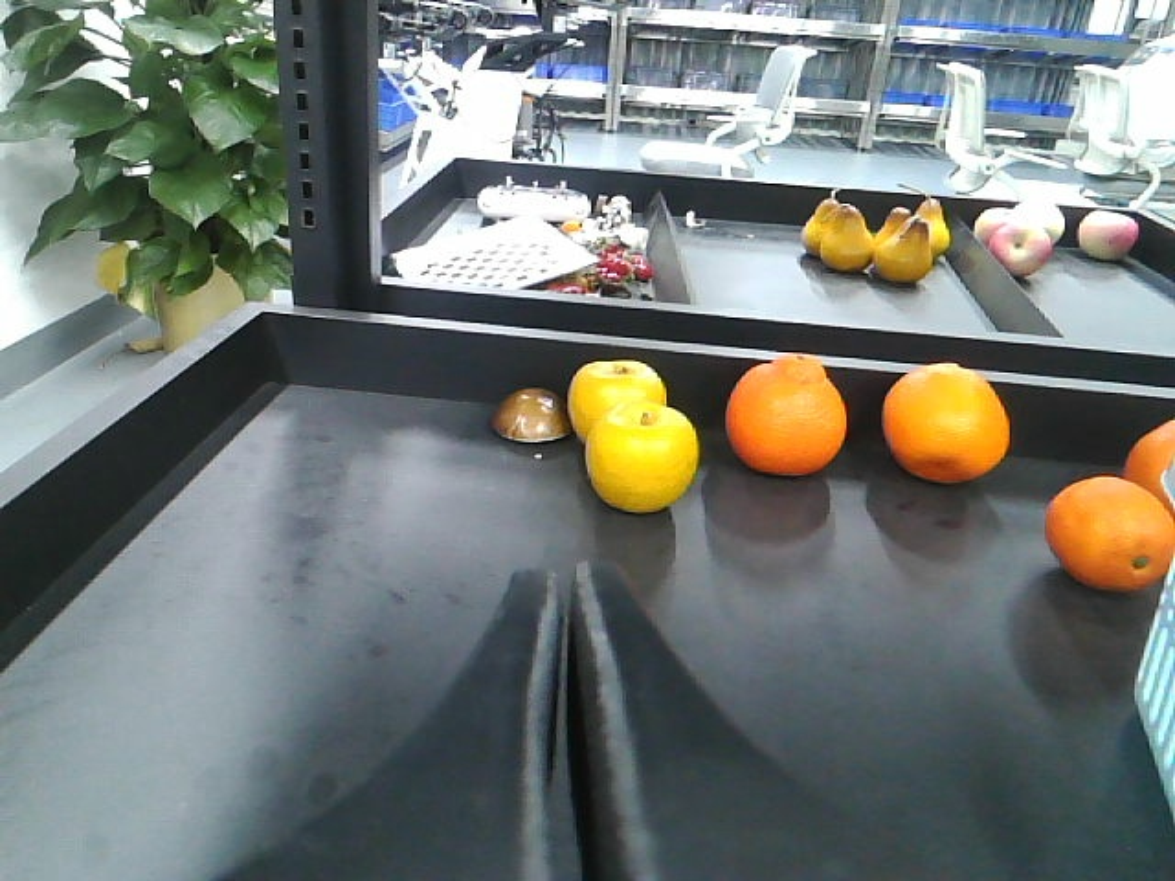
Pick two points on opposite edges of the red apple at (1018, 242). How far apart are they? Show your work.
Real size: about 8.6 cm
Opposite edges: (1002, 226), (1041, 265)
Size in pixels = sqrt((1041 - 1002)^2 + (265 - 226)^2) = 55 px
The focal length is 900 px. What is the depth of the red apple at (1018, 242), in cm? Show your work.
Distance from the camera = focal length * real size / size in pixels = 900 * 8.6 / 55 = 140.7 cm
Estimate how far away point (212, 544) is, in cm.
60.1
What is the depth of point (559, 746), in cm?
9.3
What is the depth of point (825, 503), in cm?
71.2
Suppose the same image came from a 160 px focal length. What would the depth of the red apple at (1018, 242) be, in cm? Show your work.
Distance from the camera = focal length * real size / size in pixels = 160 * 8.6 / 55 = 25.0 cm
